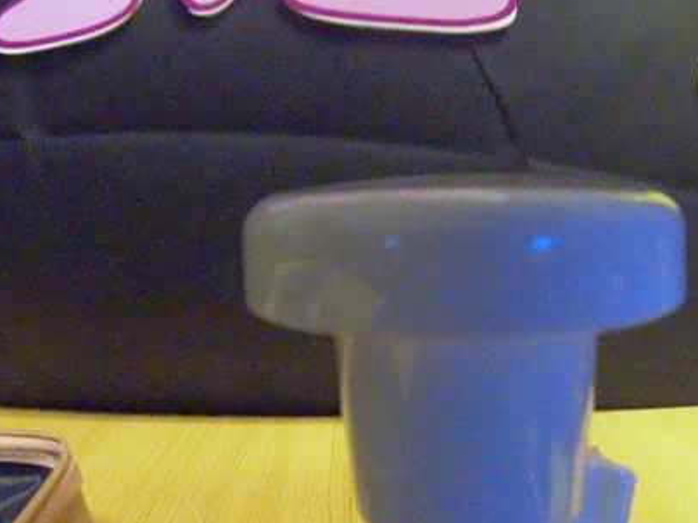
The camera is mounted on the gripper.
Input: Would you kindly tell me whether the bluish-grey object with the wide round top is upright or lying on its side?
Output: Standing upright
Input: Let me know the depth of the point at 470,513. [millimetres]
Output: approximately 53 mm
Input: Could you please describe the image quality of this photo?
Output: The photo is soft and grainy, with little fine detail.
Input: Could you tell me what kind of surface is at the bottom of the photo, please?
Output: It is a yellowish surface with a wood-grain look.
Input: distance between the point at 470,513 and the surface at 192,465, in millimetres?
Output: approximately 363 mm
